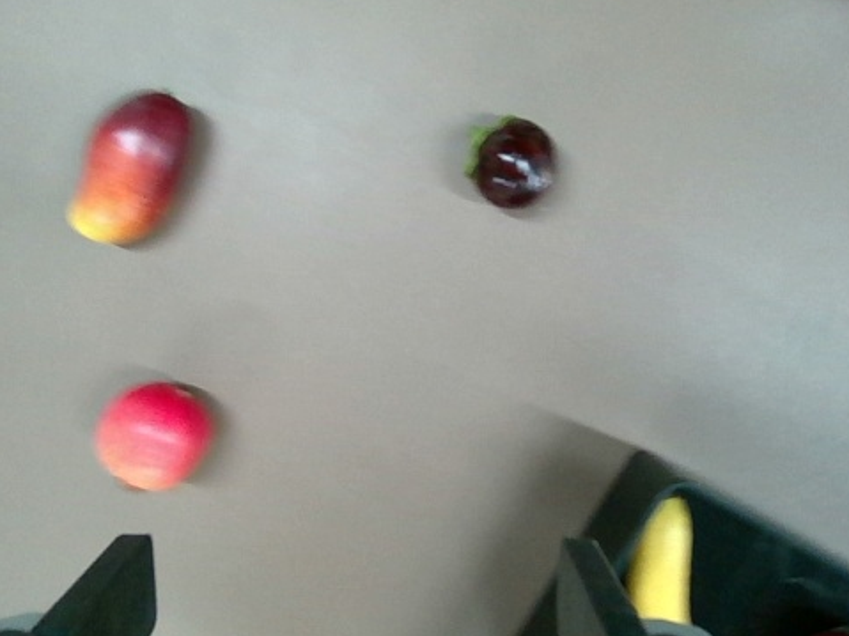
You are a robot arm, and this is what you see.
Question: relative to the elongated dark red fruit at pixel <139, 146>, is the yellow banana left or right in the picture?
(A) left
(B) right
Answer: B

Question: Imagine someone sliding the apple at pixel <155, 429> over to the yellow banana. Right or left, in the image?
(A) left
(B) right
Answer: B

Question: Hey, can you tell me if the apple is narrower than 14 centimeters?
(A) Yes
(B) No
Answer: A

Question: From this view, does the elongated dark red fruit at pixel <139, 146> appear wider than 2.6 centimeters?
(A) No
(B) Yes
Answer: B

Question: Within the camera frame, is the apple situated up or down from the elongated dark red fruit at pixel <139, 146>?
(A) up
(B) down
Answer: B

